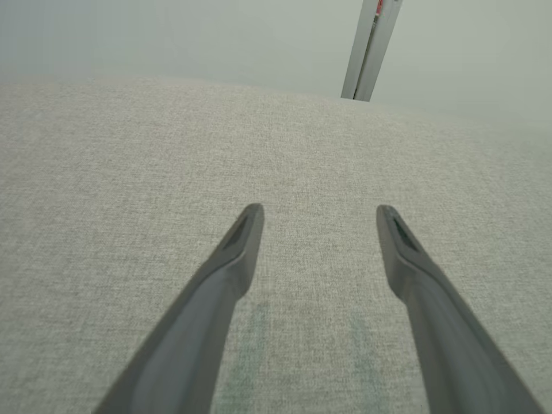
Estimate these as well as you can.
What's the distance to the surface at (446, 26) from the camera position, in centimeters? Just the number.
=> 53.5
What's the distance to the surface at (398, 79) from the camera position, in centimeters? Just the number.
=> 62.1
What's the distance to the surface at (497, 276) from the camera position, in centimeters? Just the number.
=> 16.0
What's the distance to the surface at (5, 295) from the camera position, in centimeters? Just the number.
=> 14.0
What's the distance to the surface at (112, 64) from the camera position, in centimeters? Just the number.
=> 63.5
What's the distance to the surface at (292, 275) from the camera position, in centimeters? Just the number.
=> 15.5
